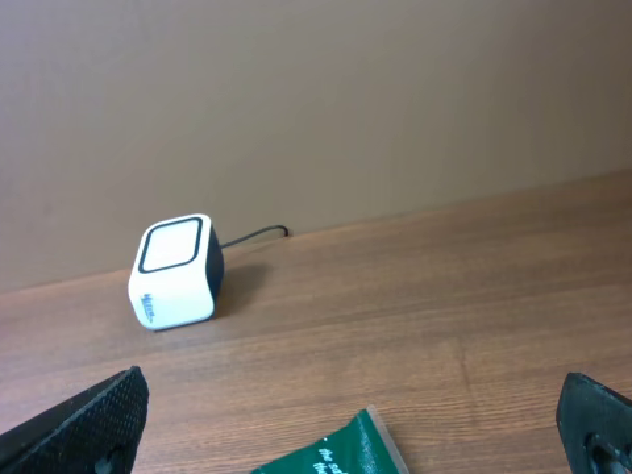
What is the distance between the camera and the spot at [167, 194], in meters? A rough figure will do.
0.63 m or so.

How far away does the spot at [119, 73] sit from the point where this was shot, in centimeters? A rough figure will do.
Maybe 56 cm.

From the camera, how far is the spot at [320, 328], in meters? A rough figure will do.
Close to 0.42 m.

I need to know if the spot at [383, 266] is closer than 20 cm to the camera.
No.

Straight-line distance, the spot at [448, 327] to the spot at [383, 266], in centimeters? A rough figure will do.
About 14 cm, straight-line.

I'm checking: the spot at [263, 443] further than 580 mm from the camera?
No.

